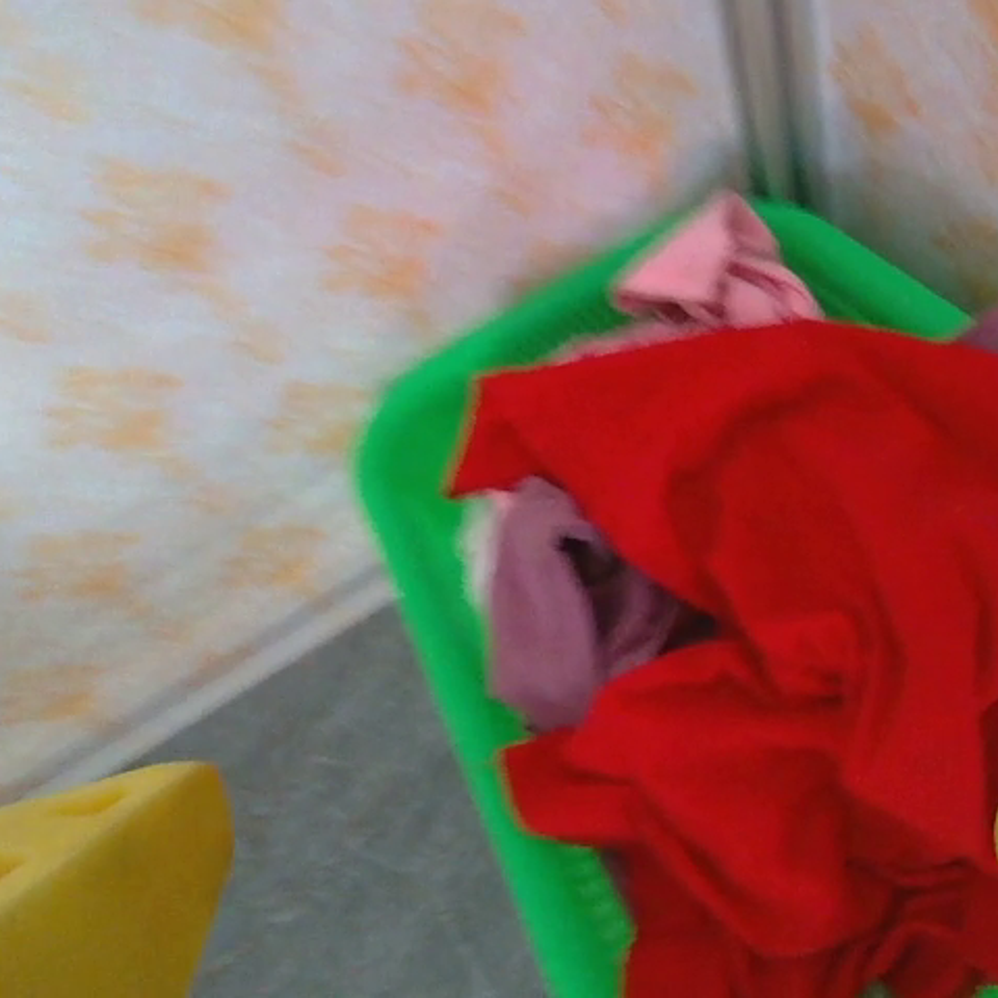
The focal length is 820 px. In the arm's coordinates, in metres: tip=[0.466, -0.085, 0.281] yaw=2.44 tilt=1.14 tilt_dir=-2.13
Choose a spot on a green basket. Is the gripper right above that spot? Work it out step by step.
Green basket: pixel (404, 520)
Where the gripper would land: (801, 988)
Offset right in the image ≈ -0.153 m
Offset up in the image ≈ 0.189 m
Image right, in the arm's axes = (cos(yaw), sin(yaw)) = (cos(2.44), sin(2.44)) = (-0.764, 0.645)
Image up, in the arm's axes = (-sin(yaw), cos(yaw)) = (-0.645, -0.764)
Move = offset right · image right + offset up · image up = -0.153 · (-0.764, 0.645) + 0.189 · (-0.645, -0.764) = (-0.005, -0.243) m
New position = tip + move = (0.466, -0.085) + (-0.005, -0.243) = (0.461, -0.328) m
Distance to move = √((-0.005)² + (-0.243)²) = 0.243 m
Lined up (within 0.02 m)? 0.243 ≥ 0.02, so no
